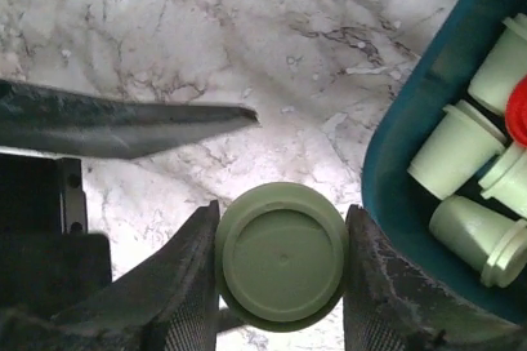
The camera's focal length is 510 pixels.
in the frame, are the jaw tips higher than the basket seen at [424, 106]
No.
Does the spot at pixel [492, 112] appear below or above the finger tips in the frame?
Above.
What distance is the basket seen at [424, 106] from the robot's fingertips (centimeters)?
11.7 centimeters.
